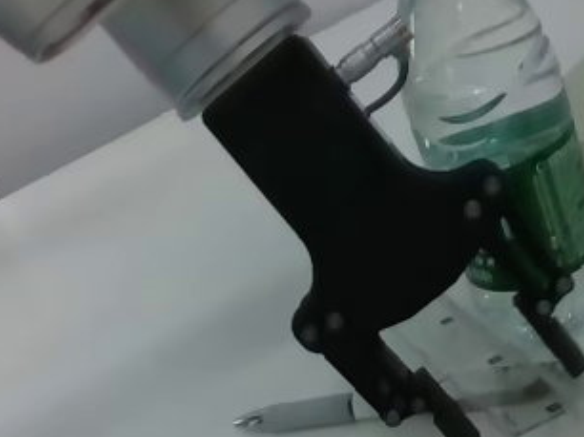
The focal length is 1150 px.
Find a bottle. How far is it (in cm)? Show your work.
Position in the image: (485, 98)
Edge pixels: (415, 133), (562, 85)
Size in the image = √((562 − 415)² + (133 − 85)²) = 155 px
Physical size ≈ 5.7 cm
Depth = focal length × physical size ÷ size in the image = 1150 × 5.7 ÷ 155 = 42.3 cm
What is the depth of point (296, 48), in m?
0.336
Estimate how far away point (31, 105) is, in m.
0.880
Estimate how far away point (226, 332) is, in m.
0.572
